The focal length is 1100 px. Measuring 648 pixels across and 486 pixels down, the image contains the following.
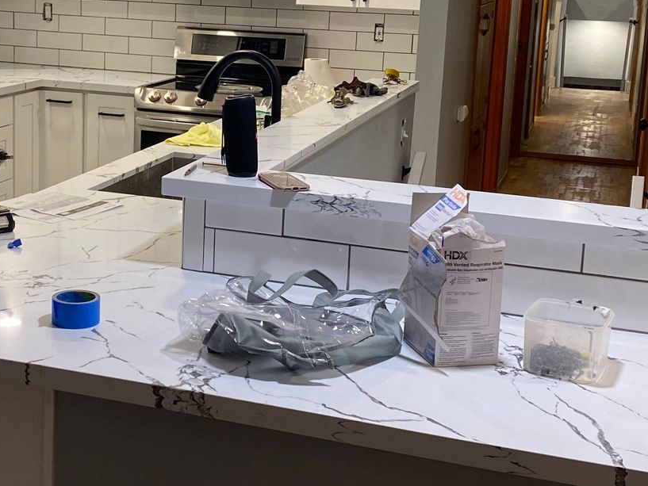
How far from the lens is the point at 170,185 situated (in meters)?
2.31

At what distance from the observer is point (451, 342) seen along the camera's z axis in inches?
73.8

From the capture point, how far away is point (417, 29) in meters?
5.53

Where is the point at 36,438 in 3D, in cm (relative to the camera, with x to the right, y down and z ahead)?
(-50, 34, 189)

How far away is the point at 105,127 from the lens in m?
5.55

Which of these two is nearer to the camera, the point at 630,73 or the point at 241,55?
the point at 241,55

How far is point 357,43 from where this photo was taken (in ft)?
18.9

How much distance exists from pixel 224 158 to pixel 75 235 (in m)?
0.48

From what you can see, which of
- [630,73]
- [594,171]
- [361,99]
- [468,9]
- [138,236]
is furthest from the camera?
[630,73]

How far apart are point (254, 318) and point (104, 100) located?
12.8 ft

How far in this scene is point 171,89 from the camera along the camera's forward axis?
17.8 ft

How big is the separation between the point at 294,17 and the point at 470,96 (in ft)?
3.53

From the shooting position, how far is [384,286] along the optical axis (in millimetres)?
2240

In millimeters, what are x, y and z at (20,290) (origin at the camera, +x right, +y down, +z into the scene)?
(-604, 96, 2147)

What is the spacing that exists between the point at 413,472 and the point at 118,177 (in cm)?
184

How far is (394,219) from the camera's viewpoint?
218 cm

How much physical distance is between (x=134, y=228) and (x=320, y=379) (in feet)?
3.46

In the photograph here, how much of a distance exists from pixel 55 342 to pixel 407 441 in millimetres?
638

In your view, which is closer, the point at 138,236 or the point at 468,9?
the point at 138,236

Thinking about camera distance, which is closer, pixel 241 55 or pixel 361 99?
pixel 241 55

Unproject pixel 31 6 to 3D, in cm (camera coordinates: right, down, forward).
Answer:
(-169, -136, 614)

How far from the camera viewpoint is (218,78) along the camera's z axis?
286 centimetres

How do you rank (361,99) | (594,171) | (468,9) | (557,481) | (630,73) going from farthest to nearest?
(630,73), (594,171), (468,9), (361,99), (557,481)
